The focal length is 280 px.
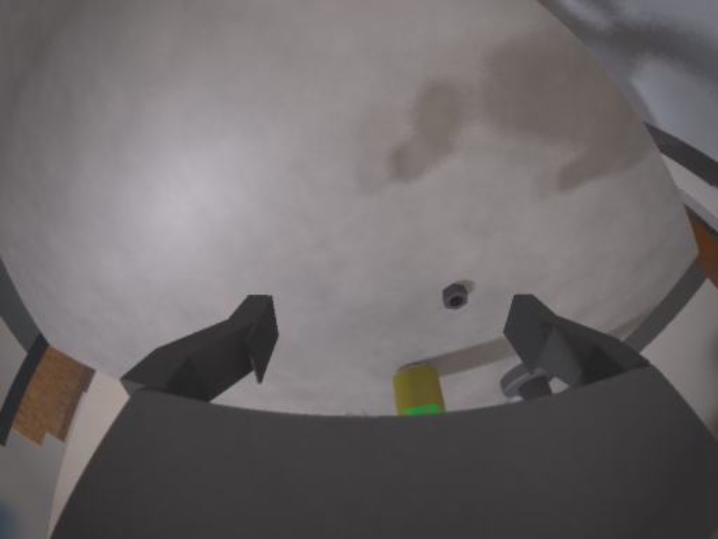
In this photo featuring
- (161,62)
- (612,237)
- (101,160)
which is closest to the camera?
(161,62)

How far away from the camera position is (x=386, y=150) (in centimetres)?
15.1

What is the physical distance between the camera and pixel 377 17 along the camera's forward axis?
0.333 feet

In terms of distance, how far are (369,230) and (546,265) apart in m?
0.16

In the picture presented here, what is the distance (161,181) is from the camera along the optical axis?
151 millimetres

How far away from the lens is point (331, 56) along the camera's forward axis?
4.53 inches

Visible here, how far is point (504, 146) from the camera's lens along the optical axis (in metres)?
0.15

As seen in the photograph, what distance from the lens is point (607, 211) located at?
6.86 inches

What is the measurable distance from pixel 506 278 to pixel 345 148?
169 mm

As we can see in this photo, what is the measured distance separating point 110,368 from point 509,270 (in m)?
0.58

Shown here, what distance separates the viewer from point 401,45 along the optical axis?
0.11 meters

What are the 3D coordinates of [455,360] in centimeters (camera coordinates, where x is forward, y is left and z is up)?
(29.7, -10.9, -10.2)

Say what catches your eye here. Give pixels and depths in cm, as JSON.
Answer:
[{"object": "nut", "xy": [456, 301], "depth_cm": 22.5}]

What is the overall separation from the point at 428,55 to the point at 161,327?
0.33 m

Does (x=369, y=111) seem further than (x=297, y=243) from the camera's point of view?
No

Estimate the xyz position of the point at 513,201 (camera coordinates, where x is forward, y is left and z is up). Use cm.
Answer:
(17.2, -10.7, 4.7)

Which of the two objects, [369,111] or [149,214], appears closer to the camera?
[369,111]

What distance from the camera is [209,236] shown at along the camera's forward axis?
18.1 cm
